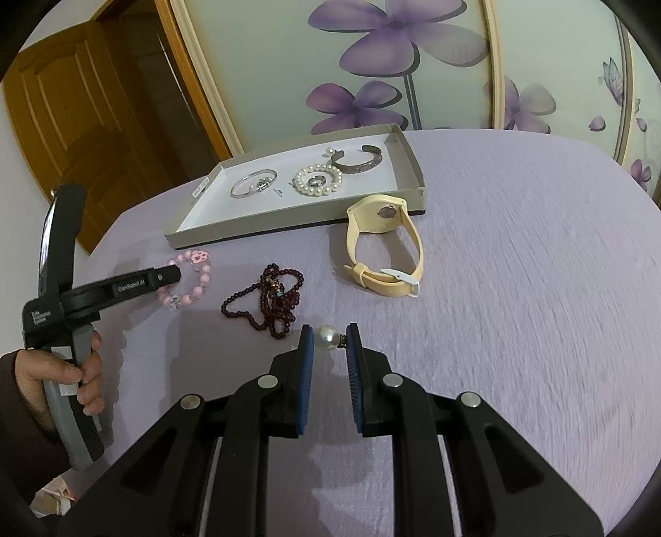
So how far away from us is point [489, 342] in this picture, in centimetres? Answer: ~13.1 cm.
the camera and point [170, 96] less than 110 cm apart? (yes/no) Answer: No.
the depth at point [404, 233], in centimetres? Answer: ~20.9 cm.
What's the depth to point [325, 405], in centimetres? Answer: ~13.4 cm.
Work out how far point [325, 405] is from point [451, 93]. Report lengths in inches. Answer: ~30.8 in.
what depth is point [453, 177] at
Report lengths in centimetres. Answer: ~25.0 cm.
